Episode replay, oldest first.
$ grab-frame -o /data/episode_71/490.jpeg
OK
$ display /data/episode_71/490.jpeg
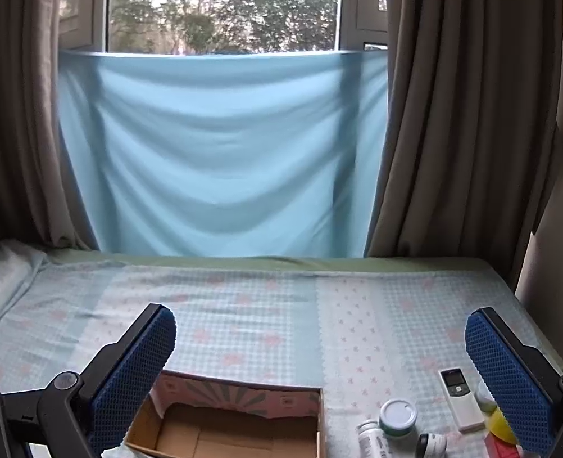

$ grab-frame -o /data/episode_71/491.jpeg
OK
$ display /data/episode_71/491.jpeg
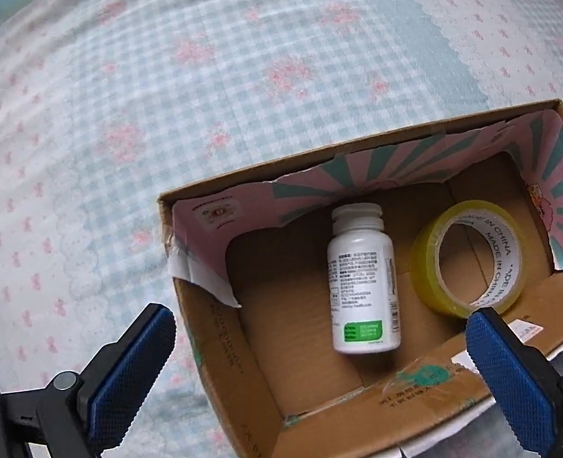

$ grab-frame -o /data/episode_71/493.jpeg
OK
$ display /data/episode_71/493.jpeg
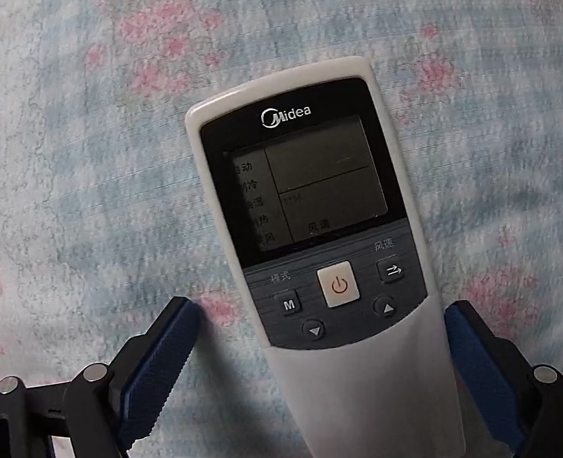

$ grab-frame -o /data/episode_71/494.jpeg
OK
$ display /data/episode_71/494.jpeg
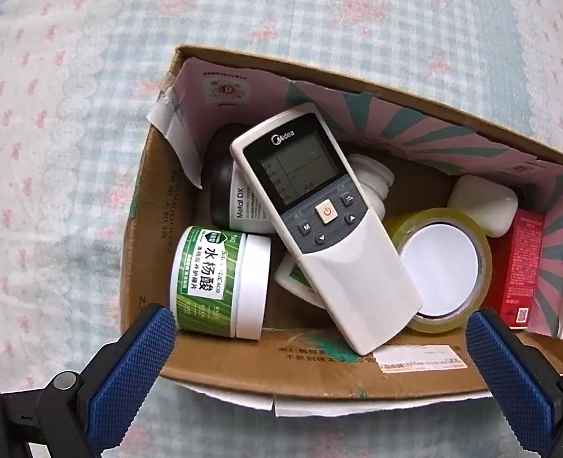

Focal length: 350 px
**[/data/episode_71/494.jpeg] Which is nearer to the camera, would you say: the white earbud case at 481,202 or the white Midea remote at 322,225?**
white Midea remote

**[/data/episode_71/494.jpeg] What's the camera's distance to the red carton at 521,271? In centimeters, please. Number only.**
24.1

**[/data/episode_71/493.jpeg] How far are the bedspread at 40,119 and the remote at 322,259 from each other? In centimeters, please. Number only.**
11.6

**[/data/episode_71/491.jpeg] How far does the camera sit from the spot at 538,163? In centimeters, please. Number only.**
24.9

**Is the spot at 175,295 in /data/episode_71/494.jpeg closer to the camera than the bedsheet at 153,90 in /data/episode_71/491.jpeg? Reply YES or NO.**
YES

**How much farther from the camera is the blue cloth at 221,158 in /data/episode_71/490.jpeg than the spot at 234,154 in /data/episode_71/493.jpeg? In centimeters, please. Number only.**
106.4

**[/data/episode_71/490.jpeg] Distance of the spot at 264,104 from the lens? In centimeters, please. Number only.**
107.7

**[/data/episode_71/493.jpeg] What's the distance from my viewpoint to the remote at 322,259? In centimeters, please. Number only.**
9.2

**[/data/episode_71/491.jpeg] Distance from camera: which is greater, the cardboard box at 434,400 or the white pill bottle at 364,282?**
white pill bottle

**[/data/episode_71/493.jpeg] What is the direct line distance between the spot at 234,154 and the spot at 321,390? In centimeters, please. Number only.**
7.4

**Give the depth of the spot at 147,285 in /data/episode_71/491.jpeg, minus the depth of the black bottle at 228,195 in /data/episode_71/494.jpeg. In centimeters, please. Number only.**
6.1

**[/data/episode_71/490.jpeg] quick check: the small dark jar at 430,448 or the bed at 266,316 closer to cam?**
small dark jar

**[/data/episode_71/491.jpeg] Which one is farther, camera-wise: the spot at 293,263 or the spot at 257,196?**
spot at 293,263

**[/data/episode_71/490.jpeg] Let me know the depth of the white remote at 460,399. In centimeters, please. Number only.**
56.9

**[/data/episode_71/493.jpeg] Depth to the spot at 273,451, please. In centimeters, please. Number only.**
11.8

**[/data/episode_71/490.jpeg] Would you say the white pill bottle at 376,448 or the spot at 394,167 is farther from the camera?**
spot at 394,167

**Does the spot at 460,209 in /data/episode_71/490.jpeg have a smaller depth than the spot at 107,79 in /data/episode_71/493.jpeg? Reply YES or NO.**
NO

